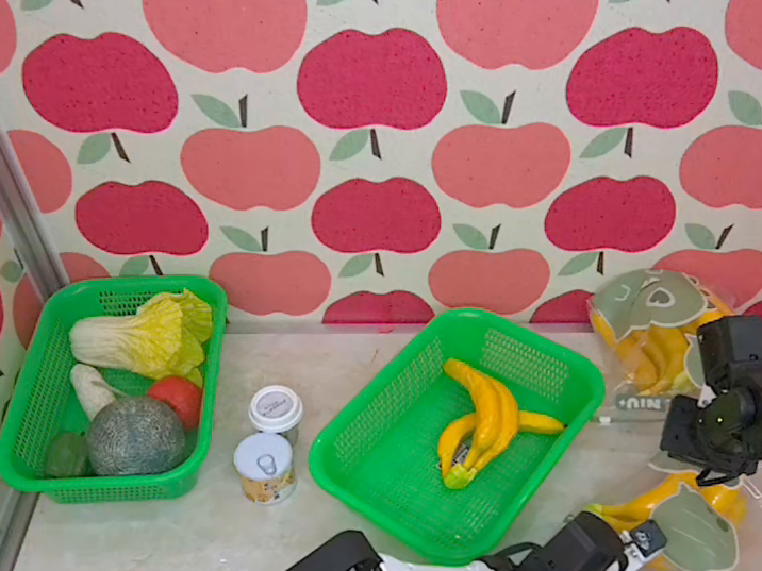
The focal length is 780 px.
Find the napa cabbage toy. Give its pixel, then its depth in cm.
(167, 336), 108.6 cm
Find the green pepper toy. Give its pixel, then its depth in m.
(68, 454), 1.015 m
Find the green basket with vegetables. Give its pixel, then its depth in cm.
(116, 388), 110.9 cm
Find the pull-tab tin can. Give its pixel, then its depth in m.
(264, 462), 1.008 m
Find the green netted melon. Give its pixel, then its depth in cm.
(134, 436), 96.0 cm
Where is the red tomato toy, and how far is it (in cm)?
(175, 390), 106.6 cm
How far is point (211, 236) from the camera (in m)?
1.143
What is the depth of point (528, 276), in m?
1.205
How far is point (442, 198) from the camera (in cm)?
110.0
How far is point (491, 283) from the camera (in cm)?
121.8
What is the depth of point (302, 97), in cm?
98.9
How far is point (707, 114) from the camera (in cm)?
100.4
